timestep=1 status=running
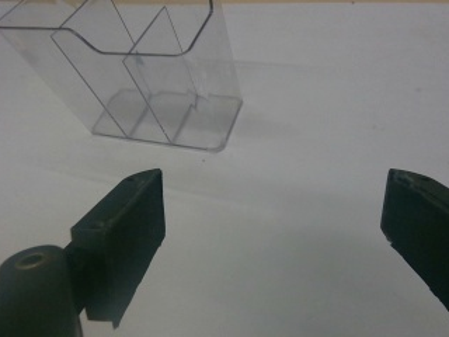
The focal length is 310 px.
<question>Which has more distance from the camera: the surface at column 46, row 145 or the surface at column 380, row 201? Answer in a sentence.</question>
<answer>It's the surface at column 46, row 145.</answer>
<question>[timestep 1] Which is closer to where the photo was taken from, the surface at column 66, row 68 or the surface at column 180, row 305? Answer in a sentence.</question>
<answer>The closer one is the surface at column 180, row 305.</answer>
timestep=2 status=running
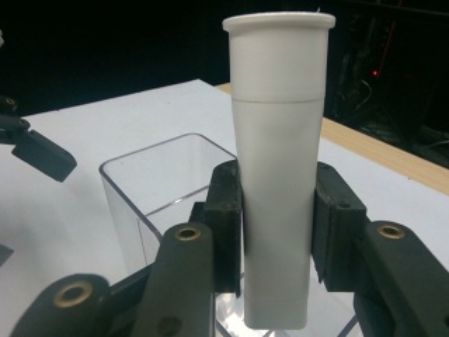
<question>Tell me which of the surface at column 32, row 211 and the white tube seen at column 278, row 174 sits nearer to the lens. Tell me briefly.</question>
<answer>Should be the white tube seen at column 278, row 174.</answer>
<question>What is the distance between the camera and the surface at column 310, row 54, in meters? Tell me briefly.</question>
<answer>Looks like 0.071 metres.</answer>
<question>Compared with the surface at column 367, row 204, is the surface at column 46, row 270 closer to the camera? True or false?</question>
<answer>true</answer>
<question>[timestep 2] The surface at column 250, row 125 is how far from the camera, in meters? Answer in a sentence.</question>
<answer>It's about 0.079 metres away.</answer>
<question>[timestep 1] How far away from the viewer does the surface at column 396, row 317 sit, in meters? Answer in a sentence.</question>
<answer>The surface at column 396, row 317 sits about 0.147 metres away.</answer>
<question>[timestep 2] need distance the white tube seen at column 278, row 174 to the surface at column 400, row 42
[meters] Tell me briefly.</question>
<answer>Looks like 1.946 metres.</answer>
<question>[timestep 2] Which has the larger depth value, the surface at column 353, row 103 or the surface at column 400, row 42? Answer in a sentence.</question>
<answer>It's the surface at column 353, row 103.</answer>
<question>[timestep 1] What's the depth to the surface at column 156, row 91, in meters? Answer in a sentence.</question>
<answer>The camera is 0.200 metres from the surface at column 156, row 91.</answer>
